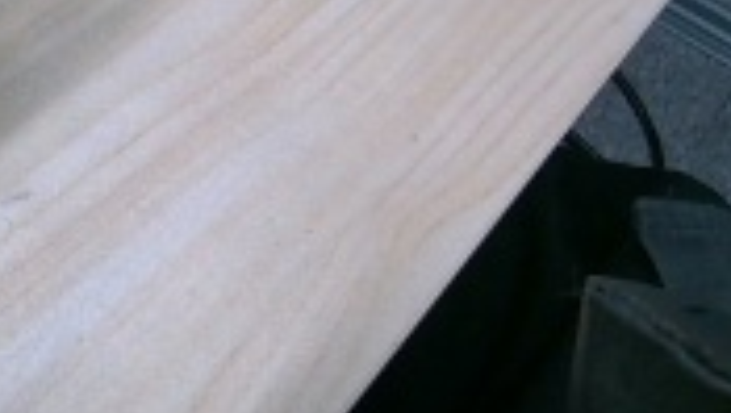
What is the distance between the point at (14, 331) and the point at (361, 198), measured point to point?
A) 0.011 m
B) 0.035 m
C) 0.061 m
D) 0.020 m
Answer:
C) 0.061 m
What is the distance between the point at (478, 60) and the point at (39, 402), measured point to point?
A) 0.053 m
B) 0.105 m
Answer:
B) 0.105 m
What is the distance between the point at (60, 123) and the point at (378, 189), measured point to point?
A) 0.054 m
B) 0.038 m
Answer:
A) 0.054 m
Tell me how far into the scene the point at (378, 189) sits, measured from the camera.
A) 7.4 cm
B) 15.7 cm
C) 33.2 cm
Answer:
B) 15.7 cm
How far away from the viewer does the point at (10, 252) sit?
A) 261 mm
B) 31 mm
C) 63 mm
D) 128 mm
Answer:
D) 128 mm
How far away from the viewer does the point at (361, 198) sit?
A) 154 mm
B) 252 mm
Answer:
A) 154 mm
